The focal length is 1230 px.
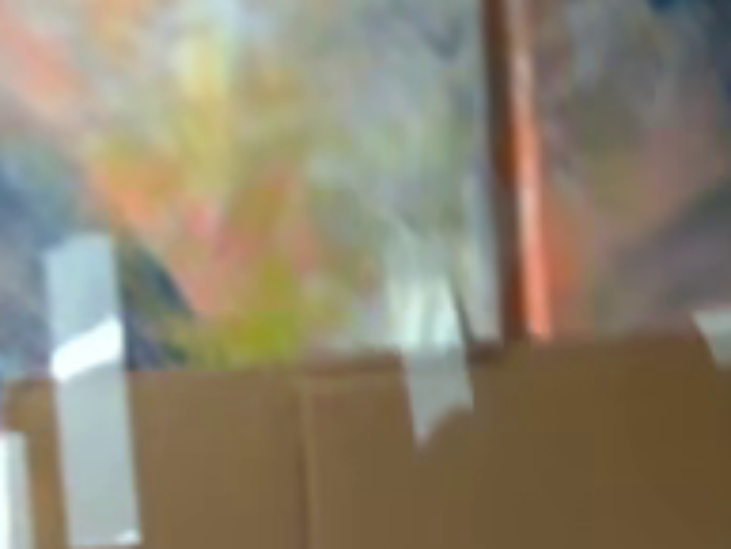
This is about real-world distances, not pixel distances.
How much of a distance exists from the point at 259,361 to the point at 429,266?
144mm

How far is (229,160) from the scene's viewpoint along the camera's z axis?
0.939 meters

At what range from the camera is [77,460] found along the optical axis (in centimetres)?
93.4

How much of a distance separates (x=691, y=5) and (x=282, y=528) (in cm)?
52.4

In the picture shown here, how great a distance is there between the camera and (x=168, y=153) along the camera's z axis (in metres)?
0.937

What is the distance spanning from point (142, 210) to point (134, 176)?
0.025 metres

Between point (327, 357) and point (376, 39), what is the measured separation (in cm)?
24.5

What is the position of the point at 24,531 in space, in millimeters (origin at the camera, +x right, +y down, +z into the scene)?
(-235, 183, 930)

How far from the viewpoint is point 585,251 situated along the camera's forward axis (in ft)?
3.156

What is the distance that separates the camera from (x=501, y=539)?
948 millimetres

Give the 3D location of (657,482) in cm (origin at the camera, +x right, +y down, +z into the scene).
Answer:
(23.4, 16.7, 96.0)

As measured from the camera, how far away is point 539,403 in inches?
37.73

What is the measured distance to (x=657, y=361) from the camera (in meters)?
0.968

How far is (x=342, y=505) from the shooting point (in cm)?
94.3

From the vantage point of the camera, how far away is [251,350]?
93.3cm

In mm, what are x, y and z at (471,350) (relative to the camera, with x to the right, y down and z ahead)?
(85, 58, 953)
